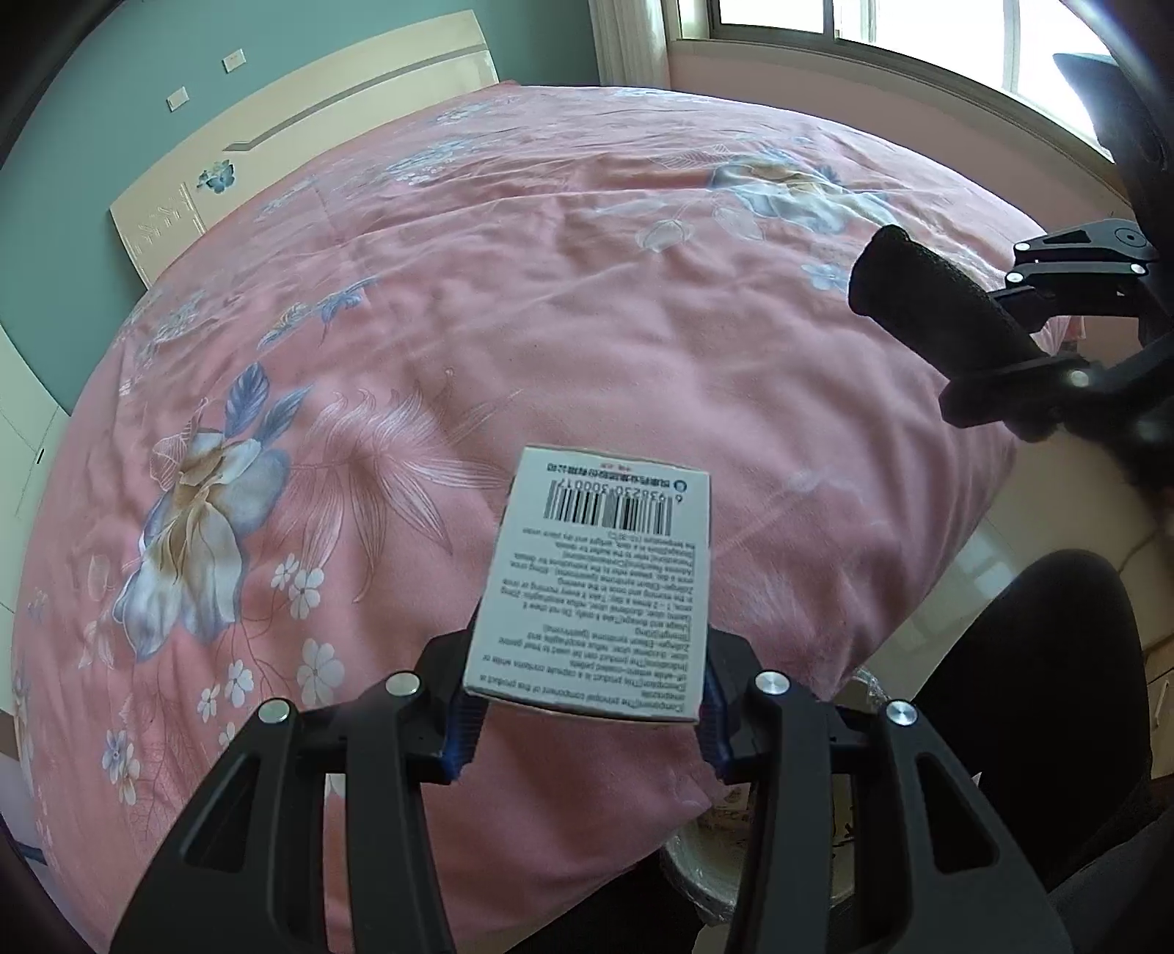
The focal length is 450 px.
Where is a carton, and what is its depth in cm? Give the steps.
Pixel: (601, 587)
Edges: (489, 570), (708, 602)
Apparent size = √((708 - 489)² + (602 - 570)²) = 221 px
True size ≈ 4.2 cm
Depth = focal length · true size / apparent size = 450 · 4.2 / 221 = 8.6 cm
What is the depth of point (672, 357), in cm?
22.9
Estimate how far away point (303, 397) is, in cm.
26.3
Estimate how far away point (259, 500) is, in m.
0.211
